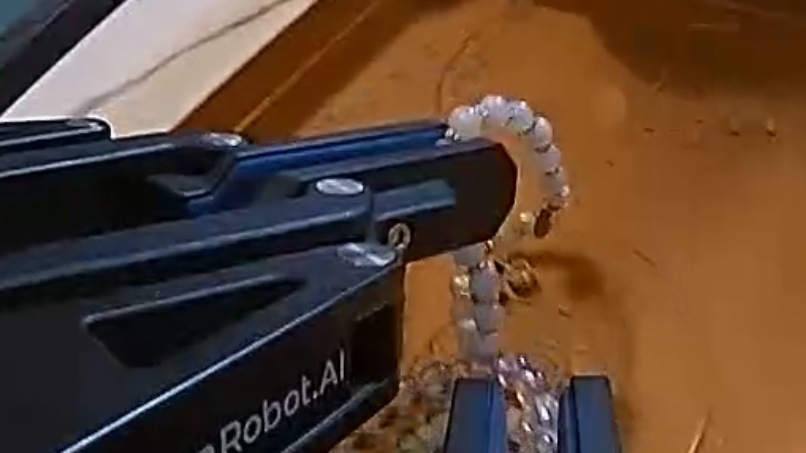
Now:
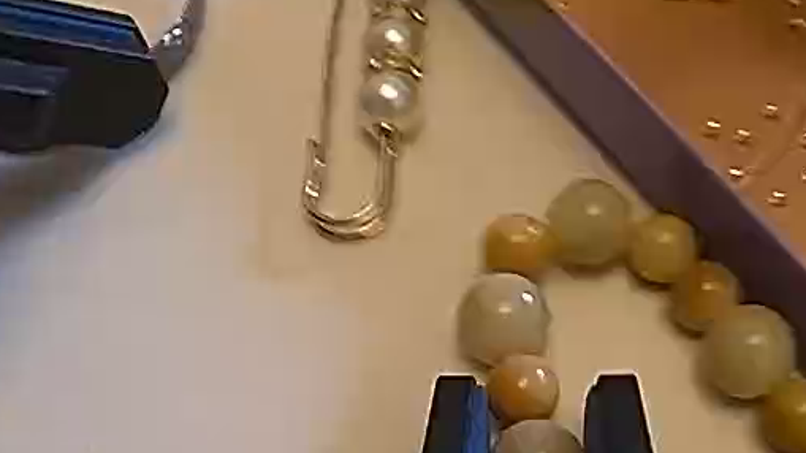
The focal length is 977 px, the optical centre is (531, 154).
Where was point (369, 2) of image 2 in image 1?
out of view
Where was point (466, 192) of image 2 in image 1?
out of view
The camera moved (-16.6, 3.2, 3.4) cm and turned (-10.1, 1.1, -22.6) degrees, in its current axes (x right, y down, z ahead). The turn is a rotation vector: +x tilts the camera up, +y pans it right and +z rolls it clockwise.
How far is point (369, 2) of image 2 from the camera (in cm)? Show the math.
In image 1: out of view, so can't triangulate
Estimated depth: about 18.6 cm
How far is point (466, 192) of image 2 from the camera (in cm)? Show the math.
In image 1: out of view, so can't triangulate
Estimated depth: about 15.7 cm
